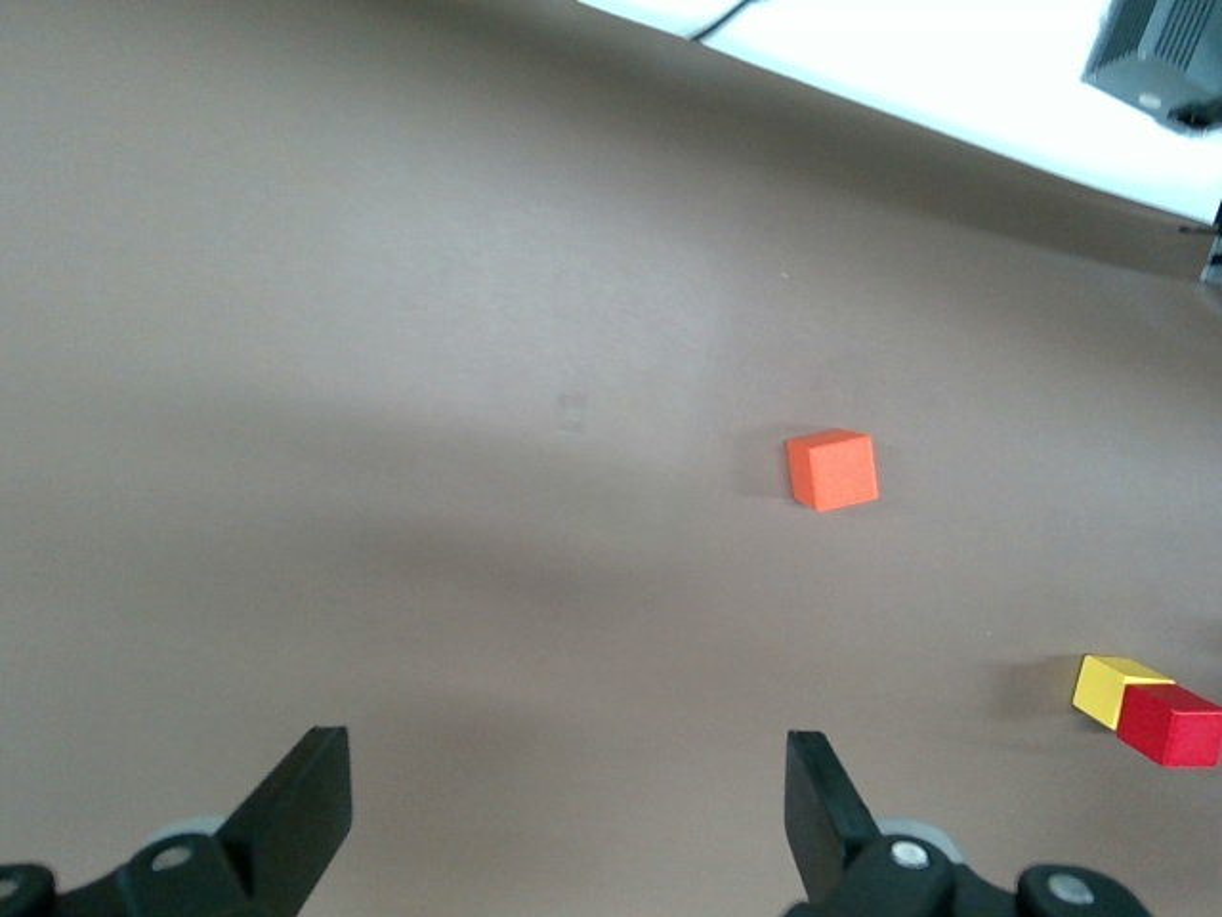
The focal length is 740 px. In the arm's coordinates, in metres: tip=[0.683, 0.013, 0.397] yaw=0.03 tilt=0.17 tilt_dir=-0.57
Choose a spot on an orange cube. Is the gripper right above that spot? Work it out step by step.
Orange cube: at (833, 470)
Where the gripper would land: (527, 453)
Error right in the picture ≈ 0.226 m
Error up in the picture ≈ -0.016 m
Picture right, in the arm's axes = (cos(yaw), sin(yaw)) = (cos(0.03), sin(0.03)) = (1.000, 0.030)
Picture up, in the arm's axes = (-sin(yaw), cos(yaw)) = (-0.030, 1.000)
Move = error right × picture right + error up × picture up = 0.226 × (1.000, 0.030) + (-0.016) × (-0.030, 1.000) = (0.226, -0.009) m
New position = tip + move = (0.683, 0.013) + (0.226, -0.009) = (0.909, 0.004) m
Length of the move = √(0.226² + (-0.009)²) = 0.226 m
Lined up (within 0.02 m)? 0.226 ≥ 0.02, so no
